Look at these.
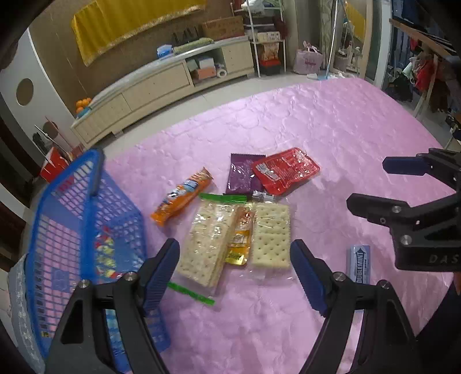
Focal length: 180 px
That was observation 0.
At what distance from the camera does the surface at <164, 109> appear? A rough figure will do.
The depth is 1311 millimeters.

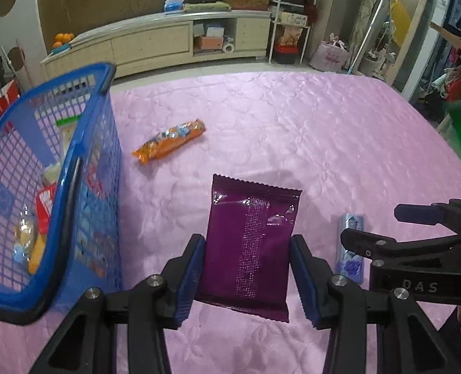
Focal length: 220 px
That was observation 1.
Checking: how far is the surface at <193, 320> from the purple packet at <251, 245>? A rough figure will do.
About 104 millimeters, straight-line.

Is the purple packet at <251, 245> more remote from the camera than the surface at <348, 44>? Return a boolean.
false

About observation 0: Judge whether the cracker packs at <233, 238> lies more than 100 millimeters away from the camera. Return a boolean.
true

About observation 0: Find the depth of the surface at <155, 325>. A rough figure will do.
Around 143 millimeters.

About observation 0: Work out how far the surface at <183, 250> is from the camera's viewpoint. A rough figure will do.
Around 200 millimeters.

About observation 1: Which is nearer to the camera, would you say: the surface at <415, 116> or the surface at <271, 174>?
It's the surface at <271, 174>.

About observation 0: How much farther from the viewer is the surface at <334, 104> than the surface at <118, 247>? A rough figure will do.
By about 117 millimeters.

